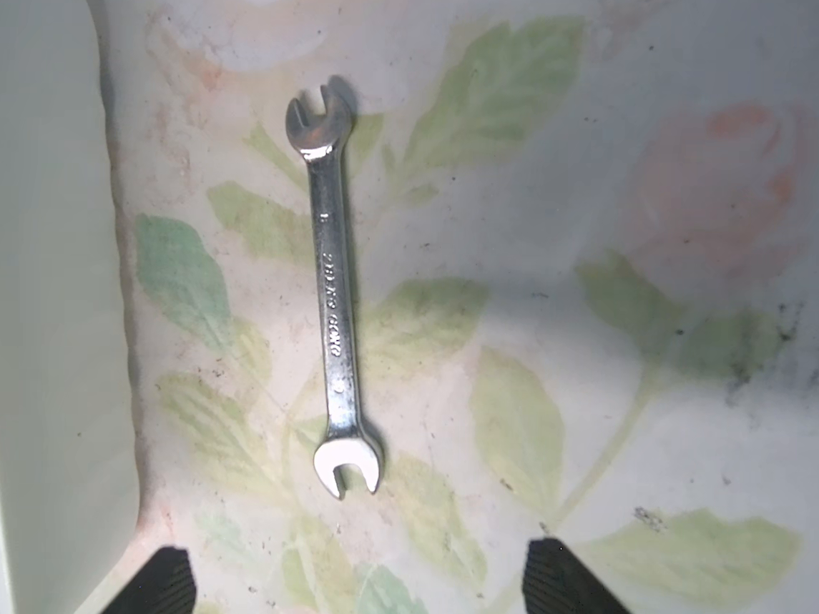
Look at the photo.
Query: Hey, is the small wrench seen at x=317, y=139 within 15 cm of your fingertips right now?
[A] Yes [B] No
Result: [A]
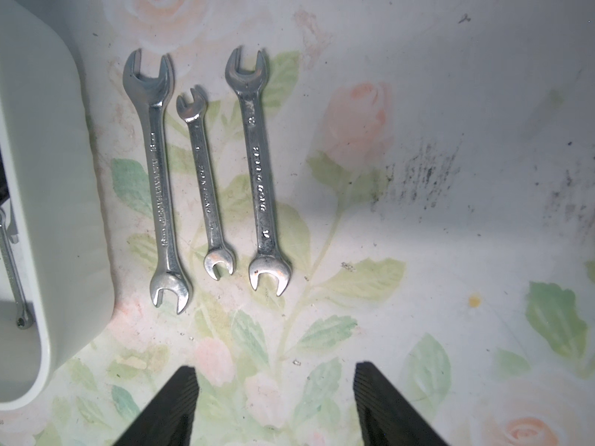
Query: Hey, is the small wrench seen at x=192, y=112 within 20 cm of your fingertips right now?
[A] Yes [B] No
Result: [A]
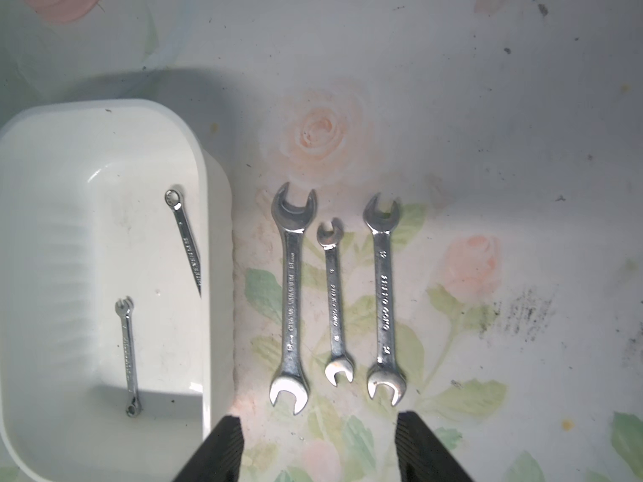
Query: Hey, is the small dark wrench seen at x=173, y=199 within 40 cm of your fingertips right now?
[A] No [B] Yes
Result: [B]
